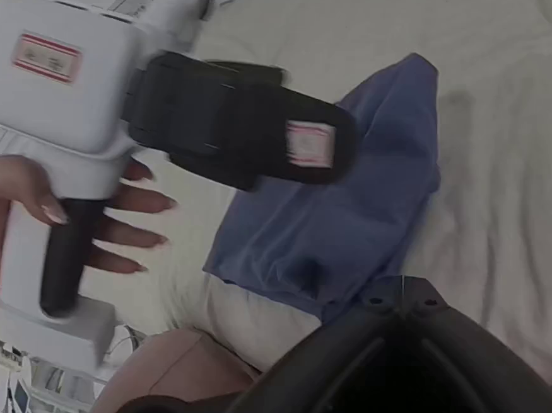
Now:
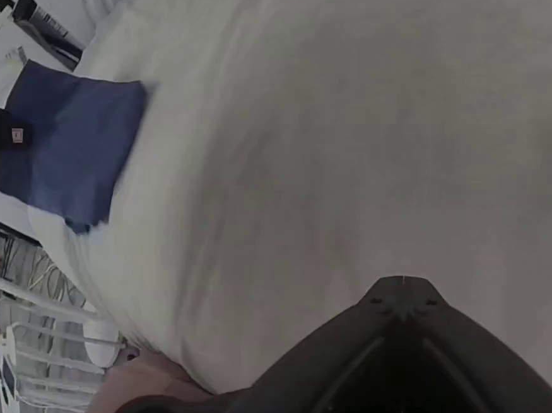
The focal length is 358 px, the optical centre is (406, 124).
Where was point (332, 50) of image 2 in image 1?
hidden
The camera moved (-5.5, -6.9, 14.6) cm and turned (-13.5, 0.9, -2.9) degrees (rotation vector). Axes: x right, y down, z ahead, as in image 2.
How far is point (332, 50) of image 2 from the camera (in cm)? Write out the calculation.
Match in image 1: hidden, so can't triangulate
Depth ≈ 27.3 cm
